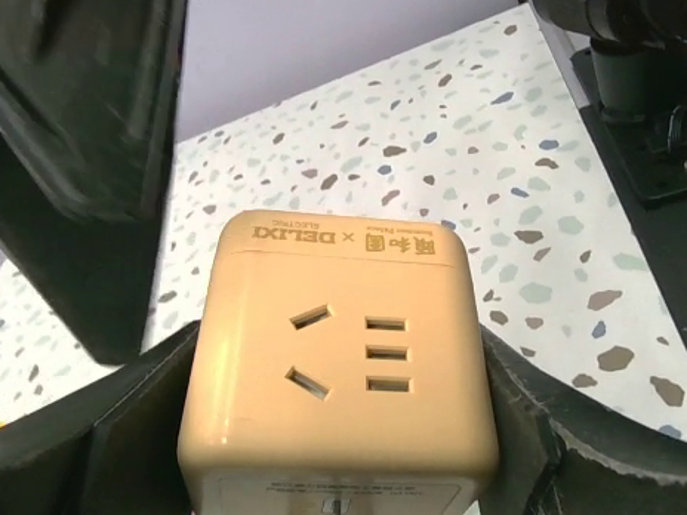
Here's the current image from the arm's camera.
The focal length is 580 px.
The peach cube at pixel <339, 381> or the spot at pixel <579, 85>: which one is farther away from the camera?
[1] the peach cube at pixel <339, 381> [2] the spot at pixel <579, 85>
=> [2] the spot at pixel <579, 85>
Could you estimate how far the spot at pixel <600, 259> is from the camera?
[1] 19 cm [2] 35 cm
=> [2] 35 cm
From where the camera sits, does the spot at pixel <632, 89> lie nearer than the spot at pixel <452, 511>?
[1] Yes [2] No
=> [2] No
Estimate the distance from the camera to the spot at pixel <683, 2>.
[1] 15 cm [2] 7 cm [3] 32 cm
=> [3] 32 cm
How far is the peach cube at pixel <339, 381> away from the spot at pixel <632, 89>?
[1] 36 cm [2] 77 cm
=> [1] 36 cm
The spot at pixel <125, 116> closer than 6 cm to the lens?
[1] Yes [2] No
=> [2] No
